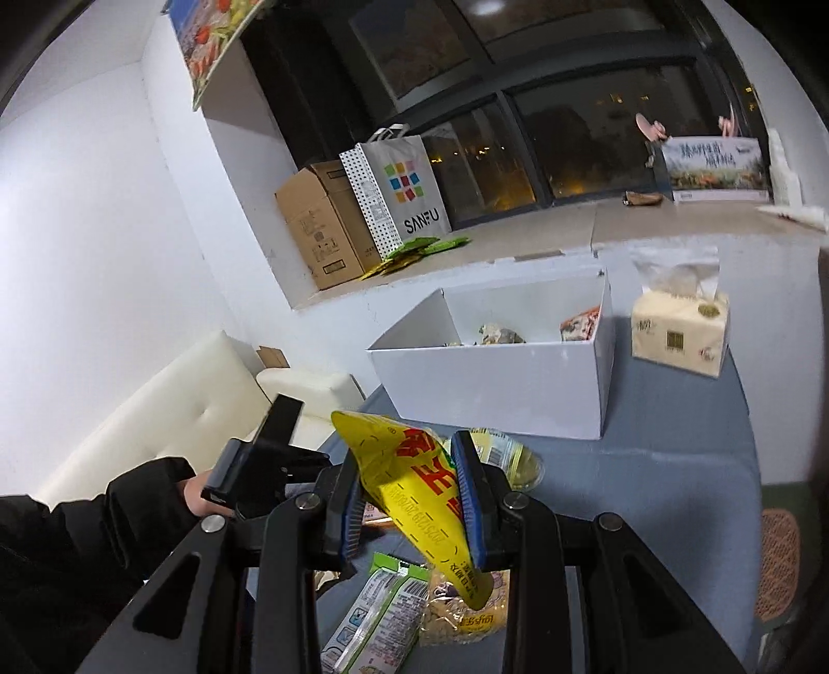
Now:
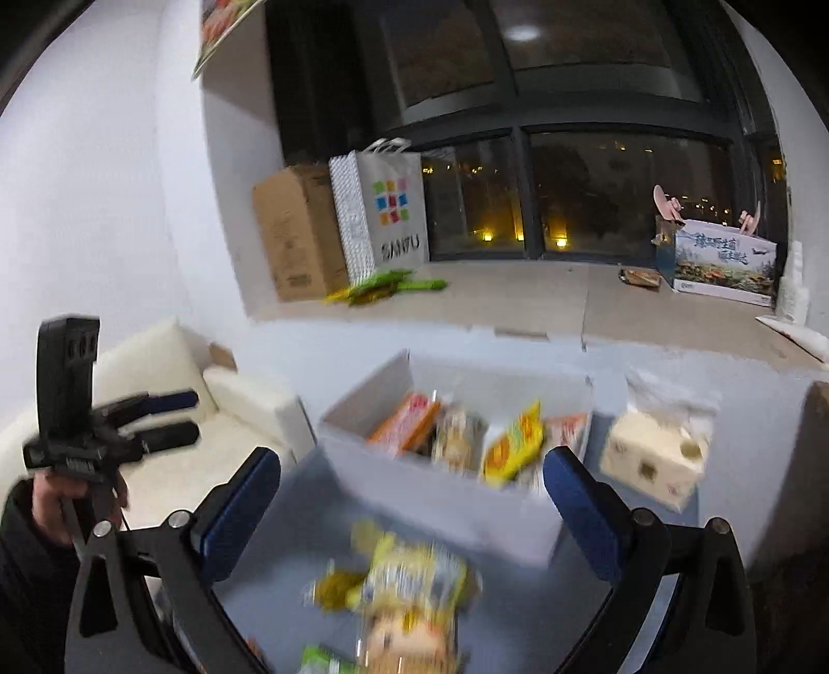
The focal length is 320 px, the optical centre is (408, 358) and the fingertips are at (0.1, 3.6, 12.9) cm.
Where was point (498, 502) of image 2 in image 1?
[540, 357]
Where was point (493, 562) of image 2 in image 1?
[546, 441]
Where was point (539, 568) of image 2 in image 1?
[591, 438]
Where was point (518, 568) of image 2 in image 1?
[570, 442]
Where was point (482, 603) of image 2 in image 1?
[543, 483]
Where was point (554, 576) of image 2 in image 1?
[606, 444]
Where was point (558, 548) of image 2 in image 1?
[607, 418]
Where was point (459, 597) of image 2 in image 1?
[519, 467]
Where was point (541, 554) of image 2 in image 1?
[592, 423]
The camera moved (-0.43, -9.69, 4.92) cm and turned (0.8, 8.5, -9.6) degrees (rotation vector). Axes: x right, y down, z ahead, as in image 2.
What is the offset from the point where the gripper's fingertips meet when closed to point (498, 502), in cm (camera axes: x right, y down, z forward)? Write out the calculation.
Match in image 1: (540, 357)
Lens distortion: too large to triangulate
Depth by eye ~ 23.7 cm
Right of the camera ~ 7.4 cm
Down from the camera ~ 11.8 cm
From the fingertips = (right, down, depth) - fingertips = (7.4, 11.8, 23.7) - (0.1, 3.6, 12.9) = (7.3, 8.2, 10.8) cm
Between the fingers? no
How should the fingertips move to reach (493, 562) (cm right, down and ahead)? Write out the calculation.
Match in image 1: (546, 441)
Lens distortion: too large to triangulate
Depth by eye ~ 27.4 cm
Right of the camera ~ 8.8 cm
Down from the camera ~ 21.1 cm
From the fingertips = (right, down, depth) - fingertips = (8.8, 21.1, 27.4) - (0.1, 3.6, 12.9) = (8.7, 17.5, 14.5) cm
Between the fingers? no
